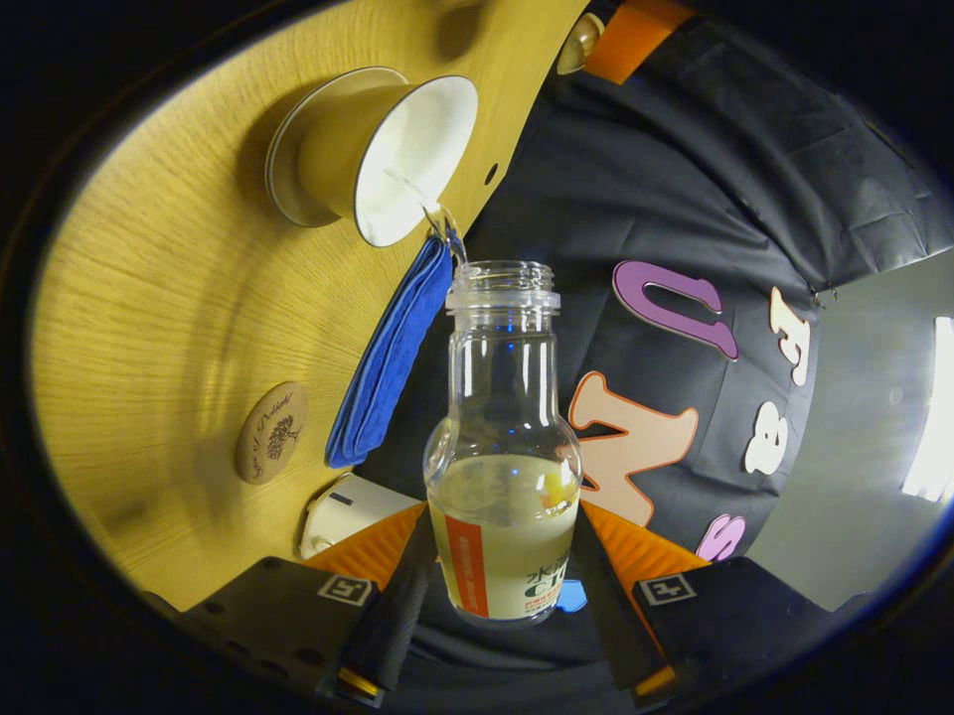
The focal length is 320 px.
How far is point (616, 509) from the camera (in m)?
0.594
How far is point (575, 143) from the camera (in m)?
0.653
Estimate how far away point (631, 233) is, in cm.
68.0
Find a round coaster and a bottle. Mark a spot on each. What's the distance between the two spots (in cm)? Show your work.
Round coaster: pixel (280, 413), depth ≈ 22.0 cm
Bottle: pixel (501, 453), depth ≈ 9.6 cm
Gap in the image plane ≈ 19.5 cm
Depth gap = 22.0 − 9.6 = 12.4 cm
Distance = √(gap in the image plane² + depth gap²) = √(19.5² + 12.4²) = 23.1 cm
